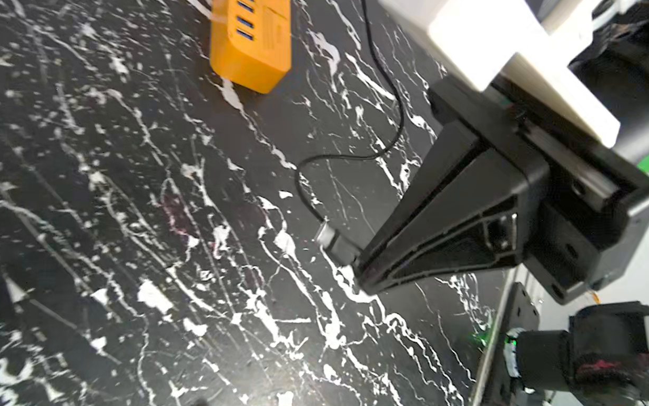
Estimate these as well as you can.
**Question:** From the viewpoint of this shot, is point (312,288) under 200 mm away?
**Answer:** No.

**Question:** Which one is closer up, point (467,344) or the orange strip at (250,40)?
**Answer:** The orange strip at (250,40).

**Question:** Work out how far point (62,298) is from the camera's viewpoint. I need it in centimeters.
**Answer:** Around 17.5 cm.

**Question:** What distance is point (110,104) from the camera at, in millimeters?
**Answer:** Around 213 mm.

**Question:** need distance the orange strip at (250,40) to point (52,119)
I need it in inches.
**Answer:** Around 4.9 in.

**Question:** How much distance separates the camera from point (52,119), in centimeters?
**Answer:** Around 19.4 cm.

